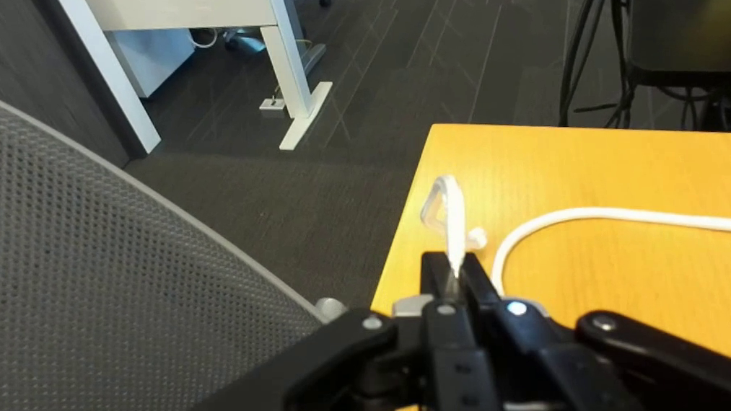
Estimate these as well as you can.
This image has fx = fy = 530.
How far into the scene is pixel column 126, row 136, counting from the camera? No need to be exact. 201 cm
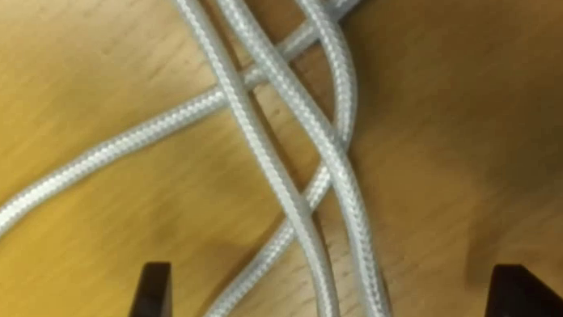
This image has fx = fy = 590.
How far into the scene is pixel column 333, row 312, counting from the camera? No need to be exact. 18 cm
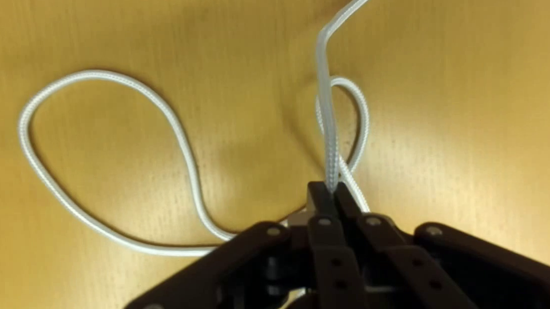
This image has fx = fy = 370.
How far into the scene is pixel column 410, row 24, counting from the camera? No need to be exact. 25 cm
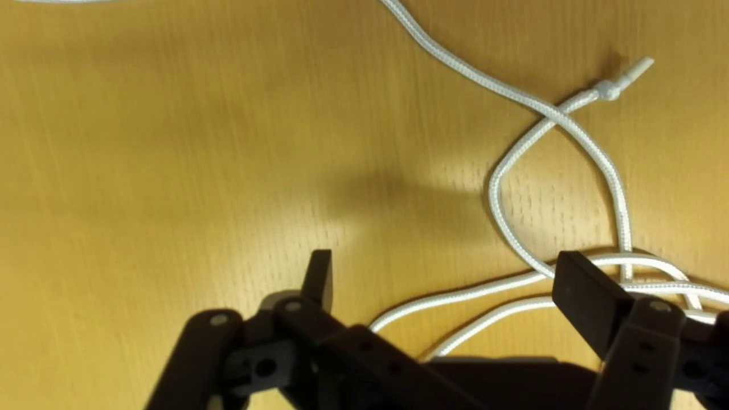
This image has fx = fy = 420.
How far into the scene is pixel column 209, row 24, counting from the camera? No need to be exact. 22 cm
